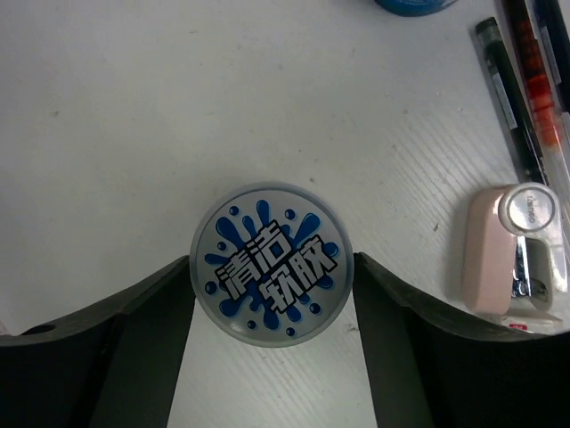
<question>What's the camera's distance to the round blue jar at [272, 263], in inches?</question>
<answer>5.1 inches</answer>
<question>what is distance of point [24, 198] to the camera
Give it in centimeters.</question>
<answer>21.6 centimeters</answer>
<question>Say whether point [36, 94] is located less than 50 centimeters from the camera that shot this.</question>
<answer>yes</answer>
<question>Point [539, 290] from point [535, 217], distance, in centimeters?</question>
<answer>3.7 centimeters</answer>
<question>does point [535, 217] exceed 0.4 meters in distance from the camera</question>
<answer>no</answer>
